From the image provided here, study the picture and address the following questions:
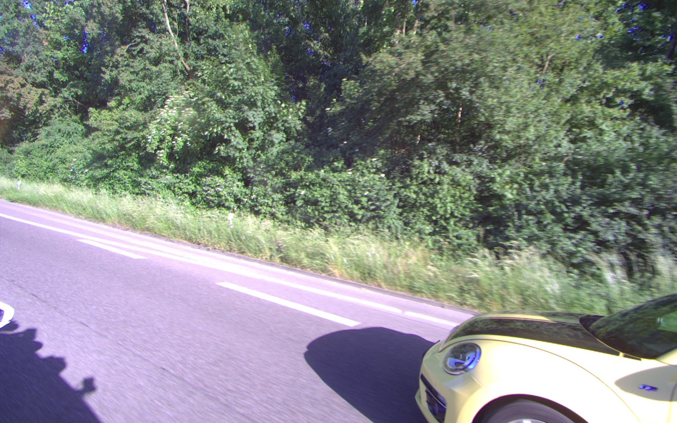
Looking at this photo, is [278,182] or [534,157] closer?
[534,157]

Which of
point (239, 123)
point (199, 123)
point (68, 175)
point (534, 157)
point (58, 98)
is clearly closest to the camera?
point (534, 157)

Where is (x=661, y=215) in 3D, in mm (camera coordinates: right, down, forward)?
(7262, -114, 7869)

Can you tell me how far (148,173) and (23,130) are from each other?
22.2 meters

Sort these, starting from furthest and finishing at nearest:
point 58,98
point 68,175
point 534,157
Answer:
point 58,98 → point 68,175 → point 534,157

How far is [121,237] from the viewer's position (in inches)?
453

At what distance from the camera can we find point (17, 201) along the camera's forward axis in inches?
800

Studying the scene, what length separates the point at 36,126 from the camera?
29.8 metres

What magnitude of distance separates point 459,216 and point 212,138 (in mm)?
11788

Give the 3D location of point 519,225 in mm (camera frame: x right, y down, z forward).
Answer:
(4933, 125, 9578)

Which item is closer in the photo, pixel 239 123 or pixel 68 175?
pixel 239 123

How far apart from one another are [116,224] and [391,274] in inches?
490

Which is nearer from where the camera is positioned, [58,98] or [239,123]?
[239,123]

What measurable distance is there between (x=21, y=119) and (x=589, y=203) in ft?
143

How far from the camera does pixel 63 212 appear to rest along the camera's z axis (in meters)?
17.4

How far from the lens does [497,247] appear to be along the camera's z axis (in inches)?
426

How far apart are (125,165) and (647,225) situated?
22.8 m

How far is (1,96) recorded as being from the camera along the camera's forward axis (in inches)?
1079

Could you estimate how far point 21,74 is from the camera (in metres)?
27.5

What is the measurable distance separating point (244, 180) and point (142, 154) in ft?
22.3

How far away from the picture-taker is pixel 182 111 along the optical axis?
15.6 metres

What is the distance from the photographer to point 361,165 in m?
12.5

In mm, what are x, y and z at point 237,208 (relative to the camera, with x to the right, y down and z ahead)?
(-4357, -497, 14720)
